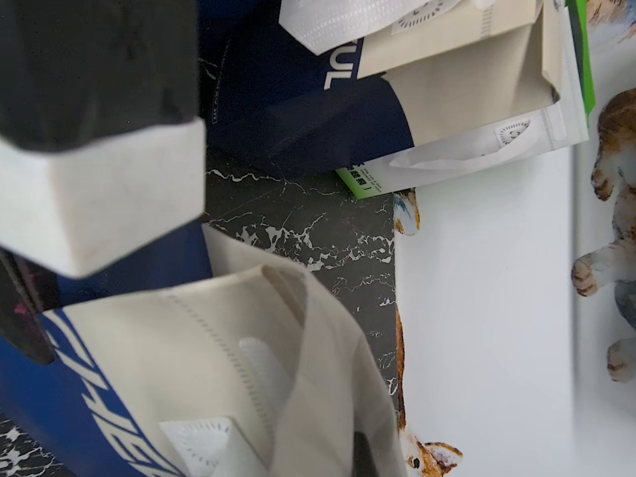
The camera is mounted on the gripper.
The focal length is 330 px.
> State whether the white handle located at (328, 20) appears left or right of the gripper.
Options: left | right
left
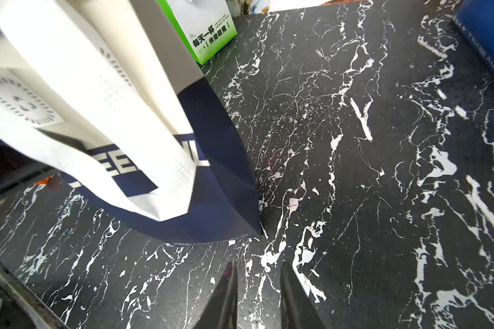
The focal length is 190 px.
> State whether the white woven handle appears left or right of the gripper.
Options: left | right
left
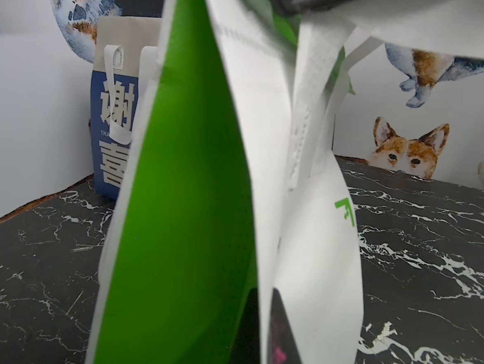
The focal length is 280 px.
> State whether the bag located at (127, 34) appears left or right of the gripper.
Options: left | right
left
